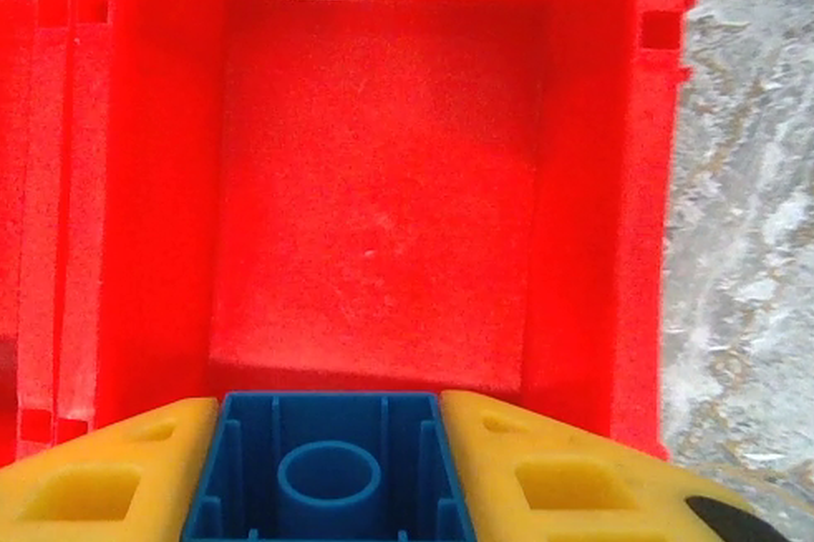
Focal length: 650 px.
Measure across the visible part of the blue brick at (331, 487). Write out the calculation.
Physical size ≈ 2.9 cm
Endpoints: (199, 487), (458, 487)
Apparent size = 458 - 199 = 259 px
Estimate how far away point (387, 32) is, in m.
0.20
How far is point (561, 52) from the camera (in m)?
0.18
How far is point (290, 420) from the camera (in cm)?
9.3
